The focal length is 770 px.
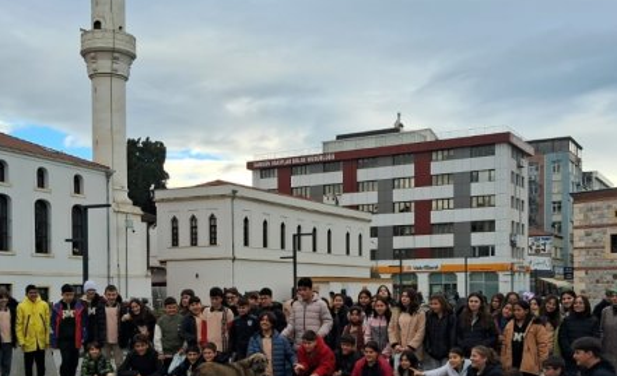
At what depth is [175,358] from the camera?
38.3ft

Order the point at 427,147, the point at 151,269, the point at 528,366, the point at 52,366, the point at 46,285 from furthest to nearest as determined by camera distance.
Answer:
the point at 427,147 → the point at 151,269 → the point at 46,285 → the point at 52,366 → the point at 528,366

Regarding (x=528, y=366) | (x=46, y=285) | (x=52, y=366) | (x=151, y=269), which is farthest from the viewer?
(x=151, y=269)

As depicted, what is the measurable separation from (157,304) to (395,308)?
4353cm

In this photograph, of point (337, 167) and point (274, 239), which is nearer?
point (274, 239)

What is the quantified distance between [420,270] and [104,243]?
125 ft

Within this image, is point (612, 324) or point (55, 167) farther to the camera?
point (55, 167)

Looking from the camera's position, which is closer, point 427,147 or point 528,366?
point 528,366

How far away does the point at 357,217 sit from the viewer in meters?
70.8

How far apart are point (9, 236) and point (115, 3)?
614 inches

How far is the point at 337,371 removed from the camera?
36.5 feet

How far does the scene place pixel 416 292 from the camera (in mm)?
11486

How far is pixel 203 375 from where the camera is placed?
9603 mm

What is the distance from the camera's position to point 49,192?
40.1 meters

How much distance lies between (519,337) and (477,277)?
2454 inches

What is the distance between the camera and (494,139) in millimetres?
70259

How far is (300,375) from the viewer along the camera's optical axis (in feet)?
36.7

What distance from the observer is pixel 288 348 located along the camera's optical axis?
1134 cm

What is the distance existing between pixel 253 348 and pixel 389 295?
7.70ft

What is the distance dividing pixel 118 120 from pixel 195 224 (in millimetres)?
11961

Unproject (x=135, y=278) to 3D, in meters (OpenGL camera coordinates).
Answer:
(-10.42, -5.46, -45.53)

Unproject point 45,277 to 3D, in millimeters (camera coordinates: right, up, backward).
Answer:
(-13644, -4644, -39239)

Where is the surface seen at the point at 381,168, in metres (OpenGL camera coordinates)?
(7.23, 1.92, -76.62)
